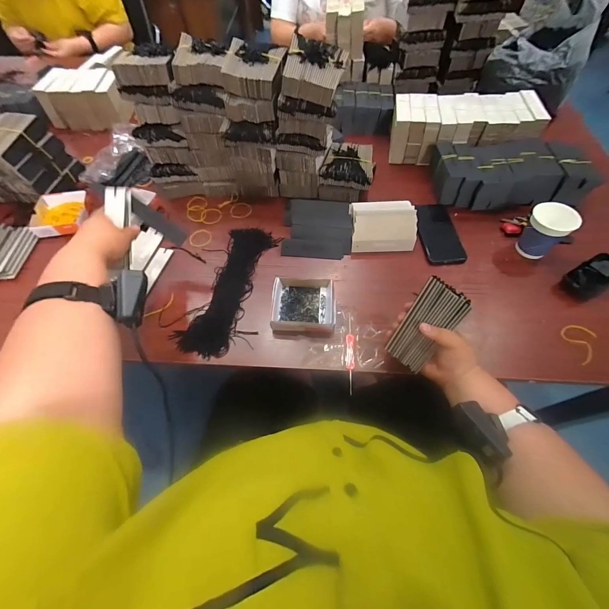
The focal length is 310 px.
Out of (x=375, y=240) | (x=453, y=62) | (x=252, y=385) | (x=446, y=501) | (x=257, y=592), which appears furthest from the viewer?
(x=453, y=62)

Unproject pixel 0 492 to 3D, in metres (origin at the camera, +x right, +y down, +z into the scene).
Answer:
(-0.215, 0.133, 0.218)

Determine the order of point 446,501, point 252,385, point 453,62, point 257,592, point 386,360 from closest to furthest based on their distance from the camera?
point 257,592 → point 446,501 → point 386,360 → point 252,385 → point 453,62

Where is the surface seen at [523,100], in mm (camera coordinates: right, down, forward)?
(513, -479, 718)

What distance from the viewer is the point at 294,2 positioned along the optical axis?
3.601 feet

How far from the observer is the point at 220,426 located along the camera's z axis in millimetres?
663

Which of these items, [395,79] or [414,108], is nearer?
[414,108]

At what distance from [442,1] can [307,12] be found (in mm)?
598

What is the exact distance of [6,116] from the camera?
687mm

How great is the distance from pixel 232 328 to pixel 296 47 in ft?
1.739

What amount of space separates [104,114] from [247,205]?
55.4cm

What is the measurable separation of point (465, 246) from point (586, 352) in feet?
0.893

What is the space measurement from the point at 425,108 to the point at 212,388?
815mm

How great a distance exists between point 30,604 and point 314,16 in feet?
4.981

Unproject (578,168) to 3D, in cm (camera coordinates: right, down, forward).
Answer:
(59.6, -29.7, 66.7)

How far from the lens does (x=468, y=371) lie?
0.430 metres

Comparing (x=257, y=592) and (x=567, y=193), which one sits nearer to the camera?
(x=257, y=592)

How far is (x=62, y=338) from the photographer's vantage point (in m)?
0.329

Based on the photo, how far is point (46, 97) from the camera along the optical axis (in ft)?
2.841

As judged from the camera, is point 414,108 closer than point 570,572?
No

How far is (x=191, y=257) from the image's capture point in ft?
2.150

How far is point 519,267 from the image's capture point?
0.629m

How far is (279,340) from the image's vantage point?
21.62 inches
